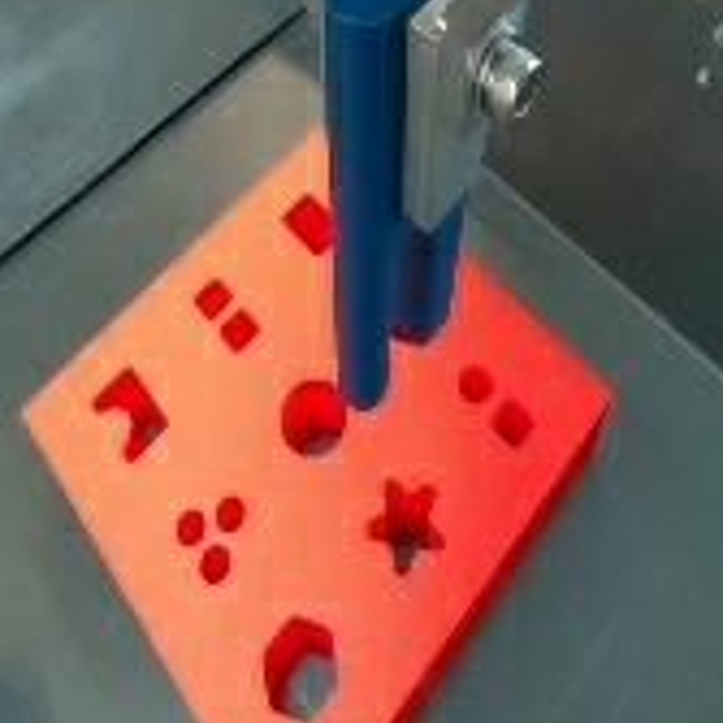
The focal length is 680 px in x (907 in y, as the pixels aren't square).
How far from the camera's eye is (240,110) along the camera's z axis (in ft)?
1.74

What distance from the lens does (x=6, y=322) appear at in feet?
1.51

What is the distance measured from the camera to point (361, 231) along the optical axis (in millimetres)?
140

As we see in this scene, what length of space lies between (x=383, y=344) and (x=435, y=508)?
0.18 m

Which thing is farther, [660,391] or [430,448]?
[660,391]

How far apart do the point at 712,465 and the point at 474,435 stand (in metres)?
0.15

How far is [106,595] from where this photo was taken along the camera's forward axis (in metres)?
0.38

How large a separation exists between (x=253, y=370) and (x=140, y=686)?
0.14 metres

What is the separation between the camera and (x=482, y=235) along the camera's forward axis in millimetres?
466

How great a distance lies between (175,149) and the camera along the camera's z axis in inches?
20.36

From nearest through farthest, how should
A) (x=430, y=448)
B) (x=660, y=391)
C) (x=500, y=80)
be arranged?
(x=500, y=80)
(x=430, y=448)
(x=660, y=391)

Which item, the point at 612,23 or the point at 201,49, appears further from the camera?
the point at 201,49

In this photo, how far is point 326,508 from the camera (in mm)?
343

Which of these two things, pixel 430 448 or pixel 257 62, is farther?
pixel 257 62

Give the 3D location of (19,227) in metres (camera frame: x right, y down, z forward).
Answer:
(-0.248, -0.073, 0.484)

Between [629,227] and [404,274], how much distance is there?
298mm

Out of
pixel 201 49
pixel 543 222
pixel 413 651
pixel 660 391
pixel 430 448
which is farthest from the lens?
pixel 201 49

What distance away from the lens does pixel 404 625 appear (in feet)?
1.04

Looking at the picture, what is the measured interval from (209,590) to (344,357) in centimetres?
19.0

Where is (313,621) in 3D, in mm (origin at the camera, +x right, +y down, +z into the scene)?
(-22, 90, 322)

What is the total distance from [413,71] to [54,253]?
43.7cm

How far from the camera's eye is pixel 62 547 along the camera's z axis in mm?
396

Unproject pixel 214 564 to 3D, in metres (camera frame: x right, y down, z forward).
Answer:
(-0.073, 0.075, 0.342)
